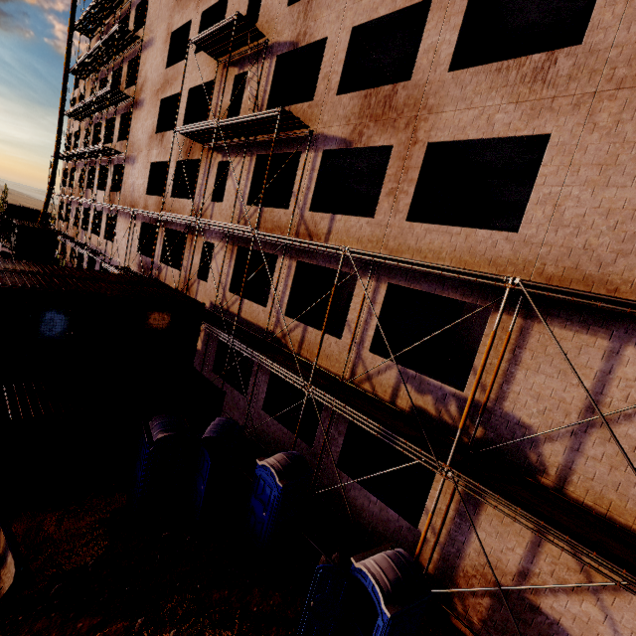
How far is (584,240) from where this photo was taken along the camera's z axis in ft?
21.6

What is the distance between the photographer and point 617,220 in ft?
20.5

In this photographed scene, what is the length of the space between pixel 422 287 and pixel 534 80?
5.24m

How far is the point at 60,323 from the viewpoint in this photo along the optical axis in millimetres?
9266

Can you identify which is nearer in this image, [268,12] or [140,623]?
[140,623]

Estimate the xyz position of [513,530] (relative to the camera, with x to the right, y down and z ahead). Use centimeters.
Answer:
(440, 478, 716)

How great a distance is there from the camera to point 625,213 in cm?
619

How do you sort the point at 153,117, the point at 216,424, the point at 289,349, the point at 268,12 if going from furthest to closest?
the point at 153,117 → the point at 268,12 → the point at 289,349 → the point at 216,424

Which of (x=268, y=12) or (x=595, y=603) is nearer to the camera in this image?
(x=595, y=603)

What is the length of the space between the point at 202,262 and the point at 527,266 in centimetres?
1465

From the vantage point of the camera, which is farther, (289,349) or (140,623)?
(289,349)

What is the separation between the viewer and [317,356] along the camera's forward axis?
8.84 meters

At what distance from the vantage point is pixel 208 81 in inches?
671

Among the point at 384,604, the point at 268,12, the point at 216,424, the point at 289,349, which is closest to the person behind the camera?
the point at 384,604

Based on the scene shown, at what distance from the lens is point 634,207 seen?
20.1 ft

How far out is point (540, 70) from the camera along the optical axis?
721 cm

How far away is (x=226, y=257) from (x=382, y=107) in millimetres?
9027

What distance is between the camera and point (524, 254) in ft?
23.8

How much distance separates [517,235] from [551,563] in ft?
23.4

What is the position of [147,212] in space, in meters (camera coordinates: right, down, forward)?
(-10.09, -6.27, 18.83)

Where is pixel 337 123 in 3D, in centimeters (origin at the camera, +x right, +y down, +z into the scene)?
(67, -673, 1102)

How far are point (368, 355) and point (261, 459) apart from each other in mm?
4270

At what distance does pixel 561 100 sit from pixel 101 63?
3699 centimetres
